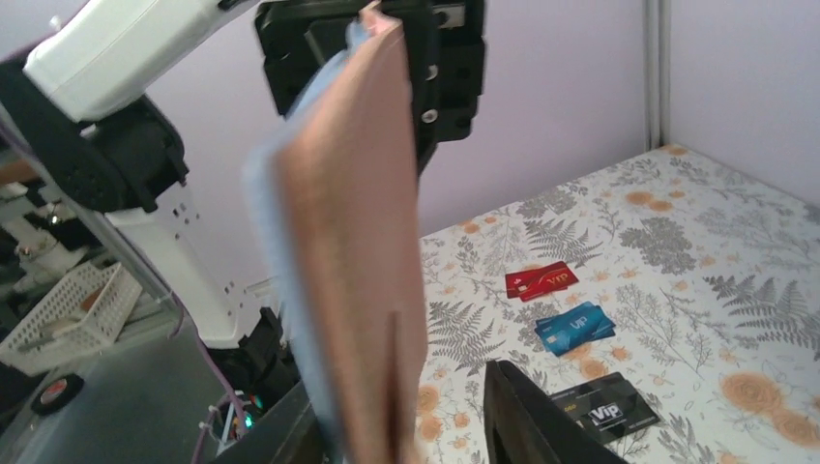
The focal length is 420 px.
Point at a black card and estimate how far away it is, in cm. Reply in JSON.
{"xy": [604, 405], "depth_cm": 43.7}
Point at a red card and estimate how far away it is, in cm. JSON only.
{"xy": [553, 282], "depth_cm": 60.3}
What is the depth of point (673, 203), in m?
0.652
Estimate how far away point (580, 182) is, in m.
0.783
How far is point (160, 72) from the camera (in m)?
0.312
